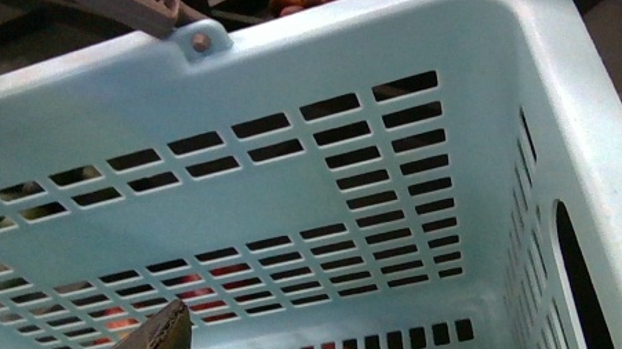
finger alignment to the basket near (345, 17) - Left by 0.018 m, up by 0.027 m
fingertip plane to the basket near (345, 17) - 0.132 m
